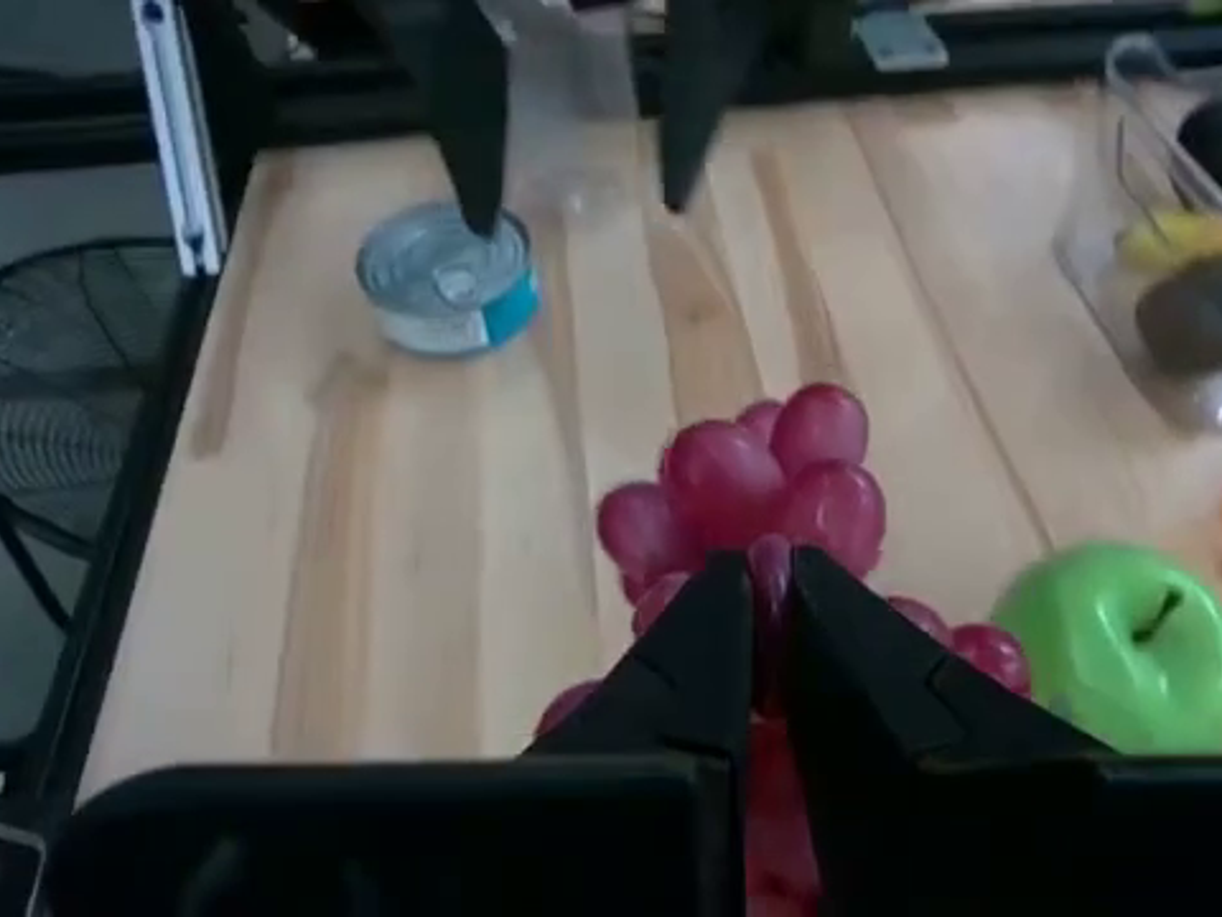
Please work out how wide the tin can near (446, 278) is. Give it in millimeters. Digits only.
77
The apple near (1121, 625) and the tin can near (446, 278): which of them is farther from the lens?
tin can
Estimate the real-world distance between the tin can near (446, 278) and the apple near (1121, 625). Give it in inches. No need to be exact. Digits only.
13
